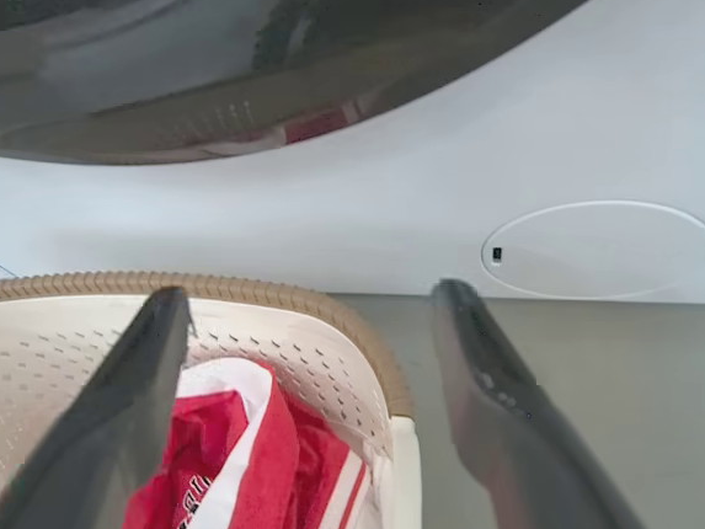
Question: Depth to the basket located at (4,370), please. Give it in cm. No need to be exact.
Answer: 34

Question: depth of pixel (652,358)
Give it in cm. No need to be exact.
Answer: 39

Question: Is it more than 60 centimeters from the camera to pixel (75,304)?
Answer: Nope

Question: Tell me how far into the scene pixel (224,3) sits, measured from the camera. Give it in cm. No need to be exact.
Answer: 16

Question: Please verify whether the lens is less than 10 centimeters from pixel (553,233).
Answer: Nope

